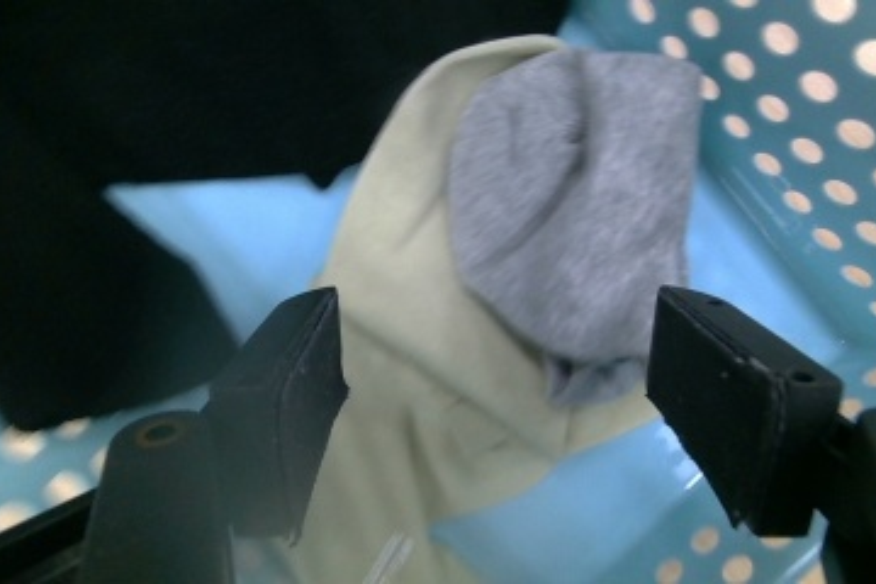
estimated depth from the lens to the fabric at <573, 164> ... 15cm
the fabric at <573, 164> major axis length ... 10cm
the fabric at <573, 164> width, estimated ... 7cm
